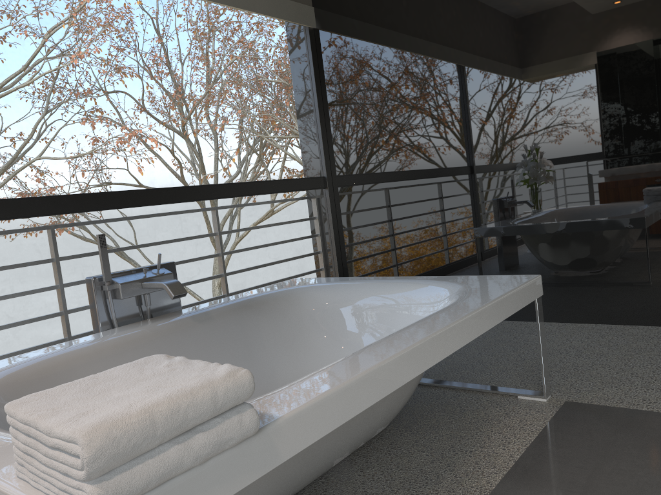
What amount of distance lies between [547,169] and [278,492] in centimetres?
257

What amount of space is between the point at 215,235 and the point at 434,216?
136 inches

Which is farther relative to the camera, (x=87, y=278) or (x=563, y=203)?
(x=563, y=203)

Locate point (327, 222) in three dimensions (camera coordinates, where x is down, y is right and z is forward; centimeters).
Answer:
(-28, -4, 842)

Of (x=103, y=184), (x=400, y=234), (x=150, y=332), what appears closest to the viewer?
(x=150, y=332)

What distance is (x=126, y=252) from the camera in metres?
4.35

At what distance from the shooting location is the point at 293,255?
19.2ft

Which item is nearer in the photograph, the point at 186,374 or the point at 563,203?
the point at 186,374

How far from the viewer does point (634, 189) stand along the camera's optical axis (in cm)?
311

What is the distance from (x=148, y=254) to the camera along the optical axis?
14.7ft

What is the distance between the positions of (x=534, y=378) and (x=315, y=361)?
984 millimetres

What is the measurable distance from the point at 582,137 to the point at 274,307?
6.54ft

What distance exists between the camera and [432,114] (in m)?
3.78

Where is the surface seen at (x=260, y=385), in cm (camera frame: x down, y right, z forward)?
(61, -30, 244)

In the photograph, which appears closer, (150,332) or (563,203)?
(150,332)

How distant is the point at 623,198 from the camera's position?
3150 millimetres

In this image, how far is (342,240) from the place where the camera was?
14.4 ft

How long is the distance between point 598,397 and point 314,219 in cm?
622

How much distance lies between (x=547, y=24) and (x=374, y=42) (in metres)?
1.18

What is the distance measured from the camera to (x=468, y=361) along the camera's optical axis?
9.57 ft

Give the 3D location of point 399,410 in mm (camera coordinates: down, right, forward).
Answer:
(610, 248, 2063)

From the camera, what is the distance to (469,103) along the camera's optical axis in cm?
361

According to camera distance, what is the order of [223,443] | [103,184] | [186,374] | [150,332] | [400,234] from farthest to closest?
[103,184] → [400,234] → [150,332] → [186,374] → [223,443]
